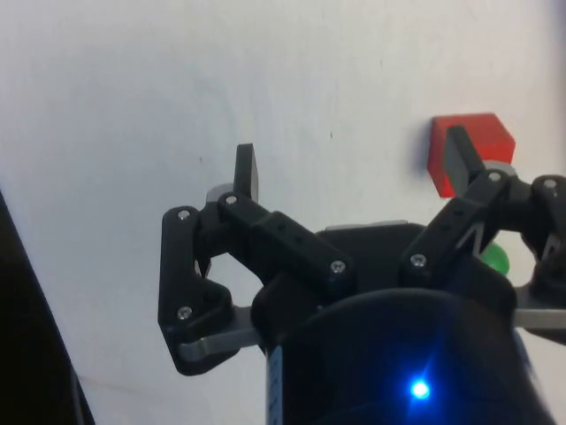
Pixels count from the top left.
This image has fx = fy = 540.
the red cube located at (483, 133) → the spot at pixel (372, 42) length (centimeters) = 11.1
the red cube located at (483, 133) camera depth (centimeters) = 42.0
measured depth of the spot at pixel (87, 139) (centimeters) = 44.7
measured depth of the spot at pixel (372, 42) (centimeters) = 40.4
